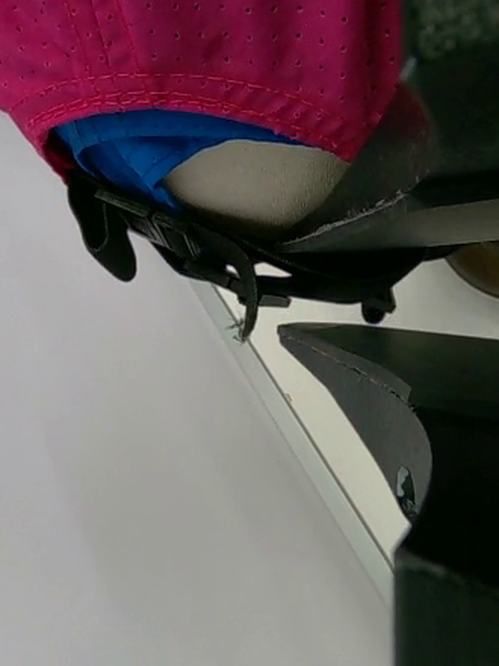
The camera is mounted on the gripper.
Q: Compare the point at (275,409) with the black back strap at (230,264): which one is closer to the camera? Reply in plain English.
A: That's the black back strap at (230,264).
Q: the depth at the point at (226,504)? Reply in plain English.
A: 18.3 inches.
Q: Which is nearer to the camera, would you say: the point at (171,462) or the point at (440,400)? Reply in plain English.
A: The point at (440,400).
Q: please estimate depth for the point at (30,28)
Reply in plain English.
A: Somewhere near 3.7 inches.
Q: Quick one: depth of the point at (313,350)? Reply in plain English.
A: The point at (313,350) sits about 4.7 inches away.
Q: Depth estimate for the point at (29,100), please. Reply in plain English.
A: 4.1 inches.
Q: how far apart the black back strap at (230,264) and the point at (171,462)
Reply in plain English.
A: ~13.5 inches
